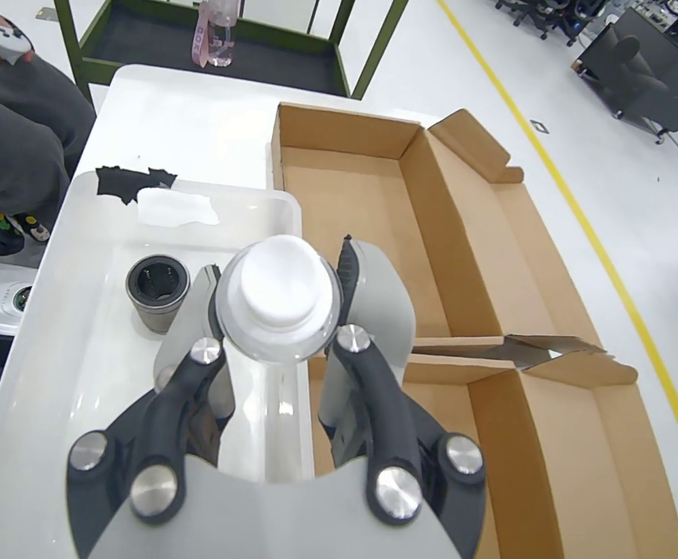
depth reading for point (634, 144) - 266.9 centimetres.
sensor-to-point (561, 105) distance - 252.2 centimetres.
closer to camera (point (607, 208) vs point (458, 406)) - Point (458, 406).
